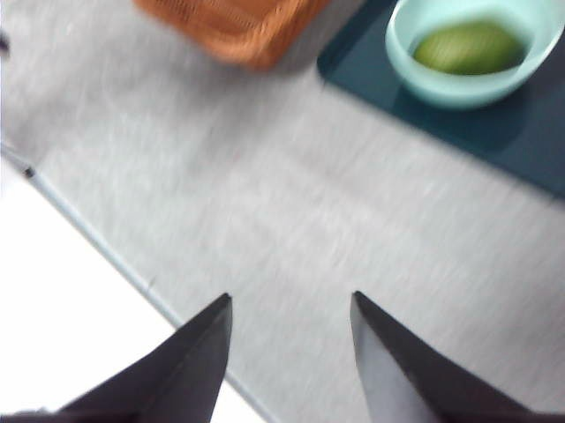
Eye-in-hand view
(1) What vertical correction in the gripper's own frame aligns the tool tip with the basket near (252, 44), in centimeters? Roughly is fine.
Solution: up 8 cm
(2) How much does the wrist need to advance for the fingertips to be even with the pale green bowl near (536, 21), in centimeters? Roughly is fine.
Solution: about 23 cm
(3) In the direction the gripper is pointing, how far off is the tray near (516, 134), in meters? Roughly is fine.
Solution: about 0.21 m
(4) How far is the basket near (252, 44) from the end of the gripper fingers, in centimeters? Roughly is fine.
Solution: about 29 cm
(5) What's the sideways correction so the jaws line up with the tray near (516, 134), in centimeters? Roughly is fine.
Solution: right 18 cm
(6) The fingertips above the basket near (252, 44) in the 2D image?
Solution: no
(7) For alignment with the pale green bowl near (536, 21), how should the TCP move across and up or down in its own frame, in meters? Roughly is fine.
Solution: right 0.19 m / up 0.10 m
